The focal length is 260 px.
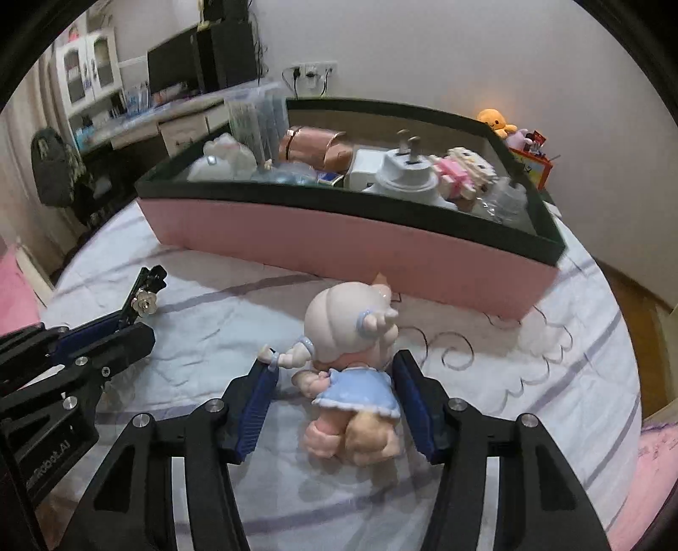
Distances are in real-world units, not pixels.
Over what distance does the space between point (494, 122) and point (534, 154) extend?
0.23 metres

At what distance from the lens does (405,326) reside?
12.7cm

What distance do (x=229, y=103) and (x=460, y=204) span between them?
22.0cm

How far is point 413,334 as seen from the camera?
0.12m

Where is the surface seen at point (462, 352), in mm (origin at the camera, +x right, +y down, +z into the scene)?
(64, 31, 116)

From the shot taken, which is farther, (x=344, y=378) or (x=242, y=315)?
(x=242, y=315)

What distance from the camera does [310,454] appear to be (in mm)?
91

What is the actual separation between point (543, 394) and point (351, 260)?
128mm

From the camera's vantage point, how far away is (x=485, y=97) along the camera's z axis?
773 mm

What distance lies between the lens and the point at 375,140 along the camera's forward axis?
269mm

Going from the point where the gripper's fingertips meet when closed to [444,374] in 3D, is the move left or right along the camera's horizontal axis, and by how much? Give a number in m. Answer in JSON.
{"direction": "right", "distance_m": 0.051}

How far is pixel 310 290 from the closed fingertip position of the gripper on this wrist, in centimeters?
4.1

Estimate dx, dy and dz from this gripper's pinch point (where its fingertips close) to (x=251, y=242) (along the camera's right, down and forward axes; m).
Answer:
(-0.049, -0.064, 0.015)

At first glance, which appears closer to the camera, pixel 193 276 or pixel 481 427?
pixel 481 427

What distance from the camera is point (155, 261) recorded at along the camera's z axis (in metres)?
0.16

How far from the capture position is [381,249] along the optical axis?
0.12 metres

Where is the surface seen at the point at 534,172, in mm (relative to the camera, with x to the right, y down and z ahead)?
(850, -500, 775)

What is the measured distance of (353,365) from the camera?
96 mm

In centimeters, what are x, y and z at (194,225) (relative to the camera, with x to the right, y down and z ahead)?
(-9.0, -4.2, 14.8)

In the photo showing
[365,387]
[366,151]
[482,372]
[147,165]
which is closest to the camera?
[365,387]

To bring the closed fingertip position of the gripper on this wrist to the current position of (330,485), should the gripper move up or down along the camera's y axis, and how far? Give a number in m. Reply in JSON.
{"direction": "down", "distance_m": 0.040}

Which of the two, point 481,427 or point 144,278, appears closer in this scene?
point 481,427

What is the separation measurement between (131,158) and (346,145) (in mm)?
1837

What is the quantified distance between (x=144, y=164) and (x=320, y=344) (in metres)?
2.56

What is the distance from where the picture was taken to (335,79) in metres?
0.94

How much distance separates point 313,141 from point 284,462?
0.21 metres

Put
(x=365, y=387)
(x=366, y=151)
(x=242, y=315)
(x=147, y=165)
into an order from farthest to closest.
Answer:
1. (x=147, y=165)
2. (x=366, y=151)
3. (x=242, y=315)
4. (x=365, y=387)
